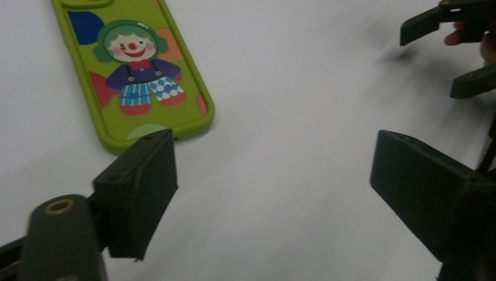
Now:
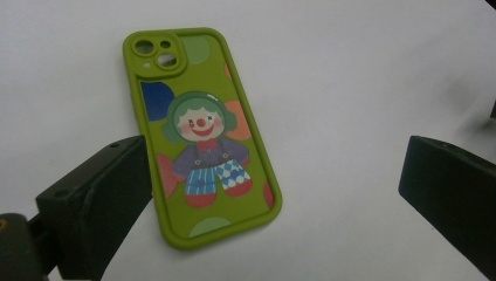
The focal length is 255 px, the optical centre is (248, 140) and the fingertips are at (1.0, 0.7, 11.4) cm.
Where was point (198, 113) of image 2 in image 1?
[129, 38]
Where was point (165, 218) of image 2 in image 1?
[101, 124]
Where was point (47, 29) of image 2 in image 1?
out of view
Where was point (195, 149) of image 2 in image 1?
[128, 68]
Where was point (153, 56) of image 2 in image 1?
out of view
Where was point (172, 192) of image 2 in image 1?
[107, 103]
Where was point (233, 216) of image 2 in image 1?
[168, 121]
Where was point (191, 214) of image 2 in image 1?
[127, 121]
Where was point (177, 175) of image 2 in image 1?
[111, 89]
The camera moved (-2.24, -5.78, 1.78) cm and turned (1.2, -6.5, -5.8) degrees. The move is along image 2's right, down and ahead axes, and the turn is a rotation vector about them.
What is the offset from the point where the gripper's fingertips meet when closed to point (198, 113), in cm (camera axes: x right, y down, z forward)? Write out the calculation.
In image 1: (129, 38)
Lens distortion: small
Without the rotation = (129, 38) rotated by (-1.2, 6.5, 5.8) degrees = (173, 39)
Parallax in y = 39 − 113 = -74 px
Pixels from centre = 39 − 140 = -101 px
Depth = (focal length × move down − pixels from centre × move ahead) ÷ parallax = (255 × (-5.78) − (-101) × 1.78) ÷ (-74) = (-1473.9 − (-179.78)) ÷ (-74) = -1294.12 ÷ (-74) = 17.5 cm
Right of the camera = (x − centre x) × depth ÷ focal length = (198 − 248) × 17.5 ÷ 255 = -3.4 cm
Down from the camera = (y − centre y) × depth ÷ focal length = (113 − 140) × 17.5 ÷ 255 = -1.9 cm
From the fingertips = (right, down, depth) − fingertips = (-3.4, -1.9, 17.5) − (1.0, 0.7, 11.4) = (-4.4, -2.6, 6.1) cm
Between the fingers? no
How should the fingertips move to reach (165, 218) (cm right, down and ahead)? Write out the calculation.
In image 1: (101, 124)
Lens distortion: small
Without the rotation = (101, 124) rotated by (-1.2, 6.5, 5.8) degrees = (139, 118)
Parallax in y = 118 − 218 = -100 px
Pixels from centre = 118 − 140 = -22 px
Depth = (focal length × move down − pixels from centre × move ahead) ÷ parallax = (255 × (-5.78) − (-22) × 1.78) ÷ (-100) = (-1473.9 − (-39.16)) ÷ (-100) = -1434.74 ÷ (-100) = 14.3 cm
Right of the camera = (x − centre x) × depth ÷ focal length = (165 − 248) × 14.3 ÷ 255 = -4.7 cm
Down from the camera = (y − centre y) × depth ÷ focal length = (218 − 140) × 14.3 ÷ 255 = 4.4 cm
From the fingertips = (right, down, depth) − fingertips = (-4.7, 4.4, 14.3) − (1.0, 0.7, 11.4) = (-5.7, 3.7, 2.9) cm
Between the fingers? no
